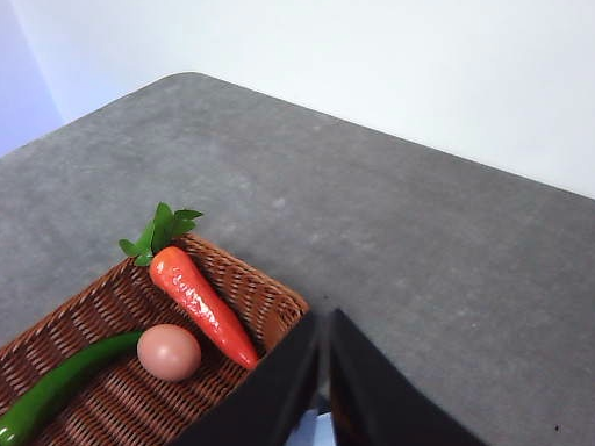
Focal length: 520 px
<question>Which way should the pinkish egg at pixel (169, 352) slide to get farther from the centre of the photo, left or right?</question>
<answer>Left</answer>
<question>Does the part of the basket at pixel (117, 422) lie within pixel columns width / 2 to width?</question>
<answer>No</answer>
